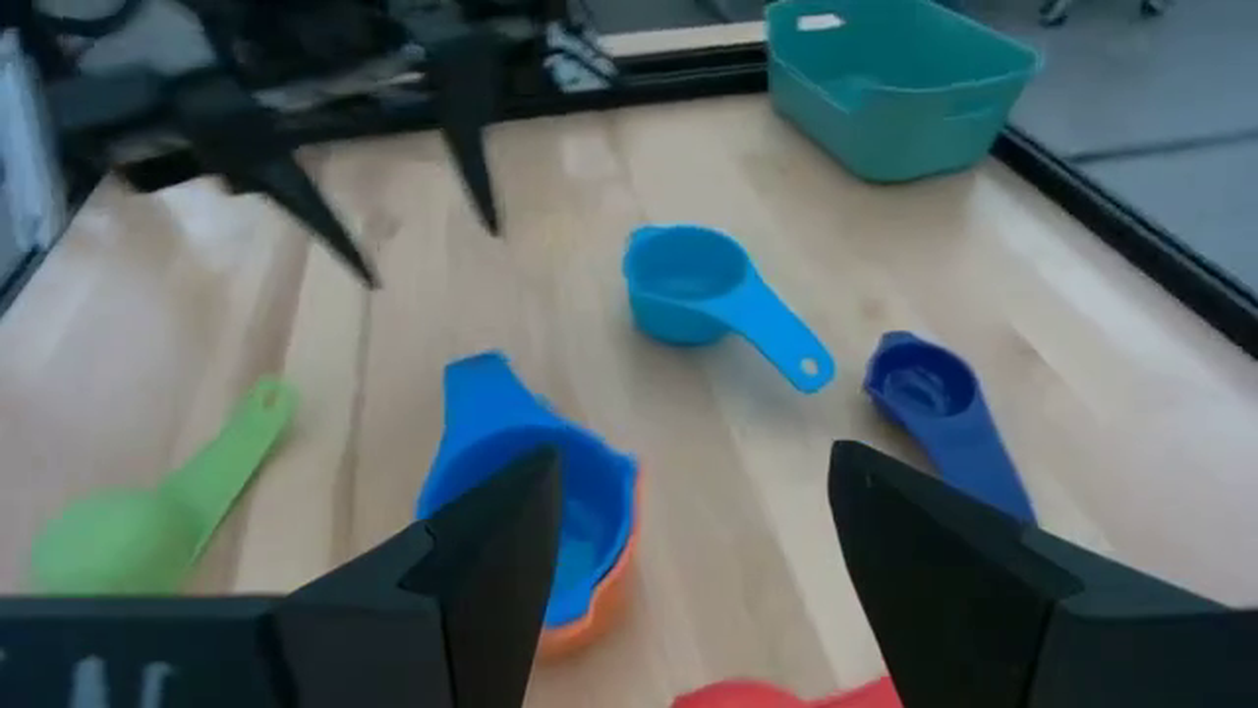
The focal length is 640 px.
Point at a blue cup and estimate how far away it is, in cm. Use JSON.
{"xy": [683, 313], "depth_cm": 33.8}
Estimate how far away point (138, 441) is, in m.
0.32
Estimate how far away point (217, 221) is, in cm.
46.2
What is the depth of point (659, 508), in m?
0.29
